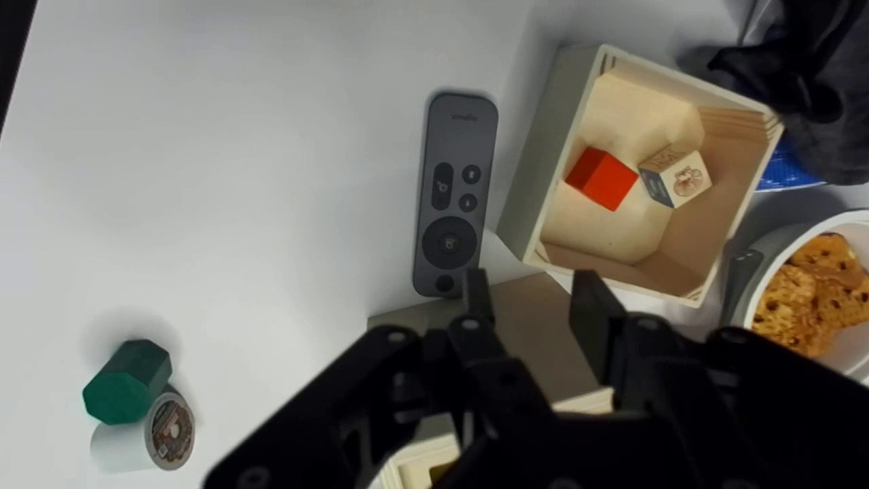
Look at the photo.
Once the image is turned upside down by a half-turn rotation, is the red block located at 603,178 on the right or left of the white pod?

Left.

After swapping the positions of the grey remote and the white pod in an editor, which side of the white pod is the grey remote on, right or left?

Left.

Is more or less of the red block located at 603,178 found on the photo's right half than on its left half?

More.

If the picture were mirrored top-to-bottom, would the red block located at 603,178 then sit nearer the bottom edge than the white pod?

Yes.

